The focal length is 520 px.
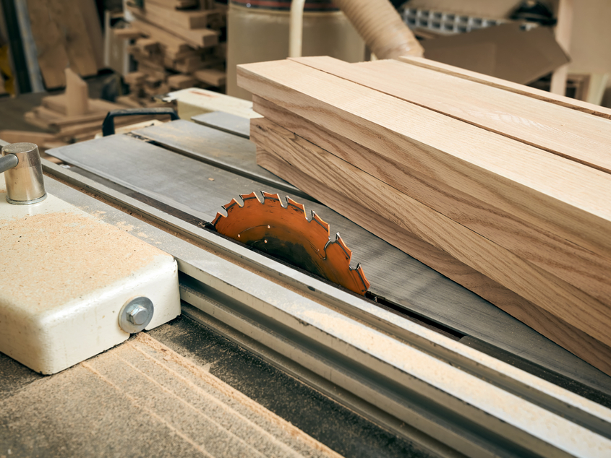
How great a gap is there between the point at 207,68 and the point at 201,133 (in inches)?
125

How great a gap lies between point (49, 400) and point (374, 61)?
1.27 metres

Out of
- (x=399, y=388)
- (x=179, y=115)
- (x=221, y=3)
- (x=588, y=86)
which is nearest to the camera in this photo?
(x=399, y=388)

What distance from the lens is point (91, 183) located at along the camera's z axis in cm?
122

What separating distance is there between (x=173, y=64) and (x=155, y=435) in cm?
447

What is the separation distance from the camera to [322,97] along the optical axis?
117 centimetres

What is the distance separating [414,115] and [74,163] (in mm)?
991

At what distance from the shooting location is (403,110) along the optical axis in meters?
1.10

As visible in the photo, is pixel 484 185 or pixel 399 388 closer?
pixel 399 388

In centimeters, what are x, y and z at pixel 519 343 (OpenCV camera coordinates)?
(36, 19, 88)

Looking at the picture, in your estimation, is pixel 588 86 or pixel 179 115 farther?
pixel 588 86

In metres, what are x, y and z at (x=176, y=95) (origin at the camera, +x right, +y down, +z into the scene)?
(-0.57, -0.59, 2.31)

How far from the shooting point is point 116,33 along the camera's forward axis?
493 centimetres

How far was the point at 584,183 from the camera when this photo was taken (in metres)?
0.80

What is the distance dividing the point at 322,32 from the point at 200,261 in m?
2.91

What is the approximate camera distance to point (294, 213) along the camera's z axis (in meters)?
0.96

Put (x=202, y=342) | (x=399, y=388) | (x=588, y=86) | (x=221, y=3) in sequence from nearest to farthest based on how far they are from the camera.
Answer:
1. (x=399, y=388)
2. (x=202, y=342)
3. (x=588, y=86)
4. (x=221, y=3)

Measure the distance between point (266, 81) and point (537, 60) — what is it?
2.87m

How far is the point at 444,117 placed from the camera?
3.52 feet

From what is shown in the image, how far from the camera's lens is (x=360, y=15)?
2842mm

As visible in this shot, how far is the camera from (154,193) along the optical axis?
1.33 meters

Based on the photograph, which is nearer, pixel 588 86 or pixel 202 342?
pixel 202 342

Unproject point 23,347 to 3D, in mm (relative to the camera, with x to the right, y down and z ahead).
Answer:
(-397, 168, 737)
